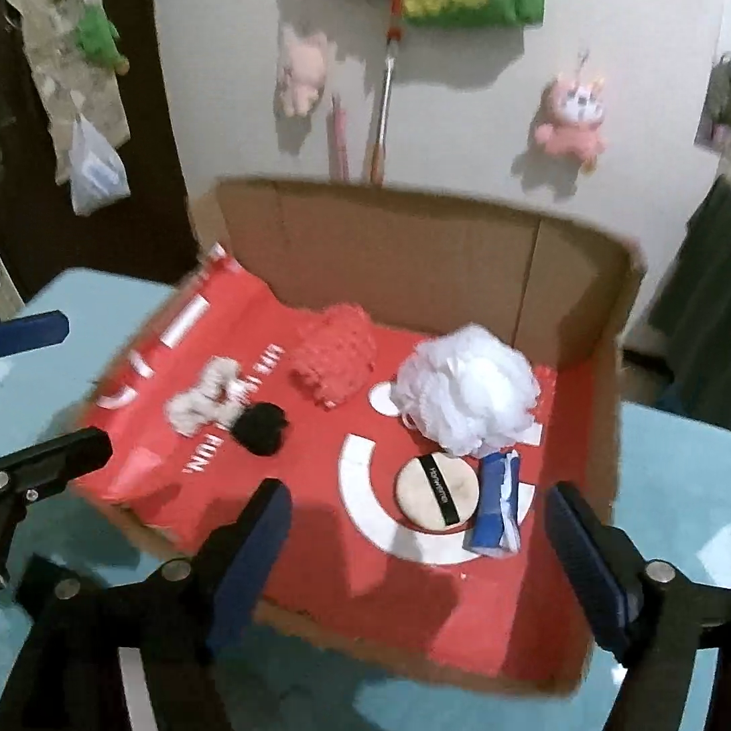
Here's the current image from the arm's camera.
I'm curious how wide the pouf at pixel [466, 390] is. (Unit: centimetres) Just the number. 8.0
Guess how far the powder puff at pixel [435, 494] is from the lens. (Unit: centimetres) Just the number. 25.5
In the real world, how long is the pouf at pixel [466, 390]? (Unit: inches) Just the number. 4.5
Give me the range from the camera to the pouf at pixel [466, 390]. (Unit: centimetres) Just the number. 25.5
